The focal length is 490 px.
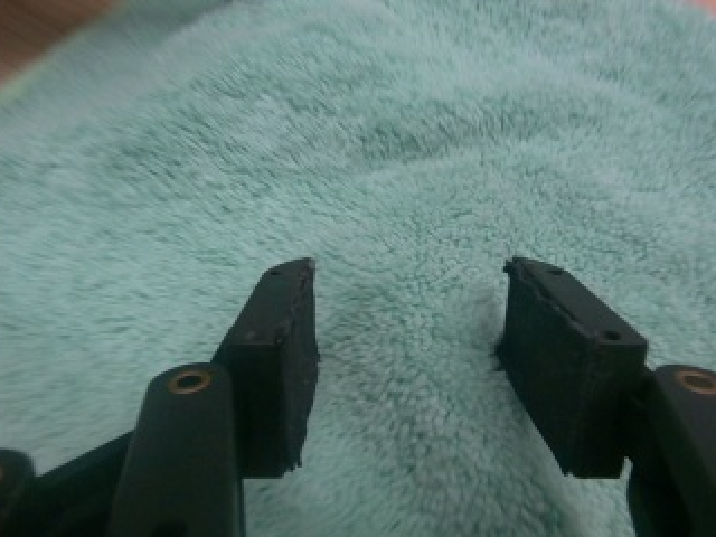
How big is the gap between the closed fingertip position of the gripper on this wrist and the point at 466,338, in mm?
18

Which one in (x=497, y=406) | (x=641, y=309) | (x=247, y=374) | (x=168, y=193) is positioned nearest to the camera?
(x=247, y=374)

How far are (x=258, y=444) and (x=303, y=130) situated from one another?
0.101 m

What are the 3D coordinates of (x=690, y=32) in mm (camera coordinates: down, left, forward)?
(-80, -113, 161)

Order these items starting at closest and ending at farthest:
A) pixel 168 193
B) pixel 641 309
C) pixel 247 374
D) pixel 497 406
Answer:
pixel 247 374, pixel 497 406, pixel 641 309, pixel 168 193

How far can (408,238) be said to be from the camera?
0.115m

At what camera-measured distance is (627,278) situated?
11.2 cm

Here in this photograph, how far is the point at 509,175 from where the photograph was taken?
12.8 centimetres

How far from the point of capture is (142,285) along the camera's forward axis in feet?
0.379

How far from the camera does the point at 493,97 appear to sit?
151mm

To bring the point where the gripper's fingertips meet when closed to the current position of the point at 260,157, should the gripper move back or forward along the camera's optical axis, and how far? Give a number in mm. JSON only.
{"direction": "forward", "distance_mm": 29}

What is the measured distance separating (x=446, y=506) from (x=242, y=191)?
0.093 meters

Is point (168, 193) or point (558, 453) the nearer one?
point (558, 453)

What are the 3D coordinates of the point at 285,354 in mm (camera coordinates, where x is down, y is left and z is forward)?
(13, 11, 71)

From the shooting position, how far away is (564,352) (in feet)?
0.247

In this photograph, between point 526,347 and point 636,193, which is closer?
point 526,347

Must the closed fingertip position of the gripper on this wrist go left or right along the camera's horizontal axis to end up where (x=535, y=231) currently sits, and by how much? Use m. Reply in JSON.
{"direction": "right", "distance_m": 0.030}

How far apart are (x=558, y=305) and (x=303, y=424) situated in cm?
4.7

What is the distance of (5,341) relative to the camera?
12.2 centimetres

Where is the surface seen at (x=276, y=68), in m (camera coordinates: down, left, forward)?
(-0.067, 0.027, 0.163)

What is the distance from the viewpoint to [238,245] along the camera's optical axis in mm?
122

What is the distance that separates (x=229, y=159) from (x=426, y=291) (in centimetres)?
7.4

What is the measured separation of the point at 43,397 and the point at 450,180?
113 mm

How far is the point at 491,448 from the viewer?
8.7 cm

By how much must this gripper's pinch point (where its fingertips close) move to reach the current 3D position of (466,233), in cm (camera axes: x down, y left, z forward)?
(-1.7, -1.4, 0.2)

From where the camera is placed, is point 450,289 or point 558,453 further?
point 450,289

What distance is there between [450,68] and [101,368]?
5.33 inches
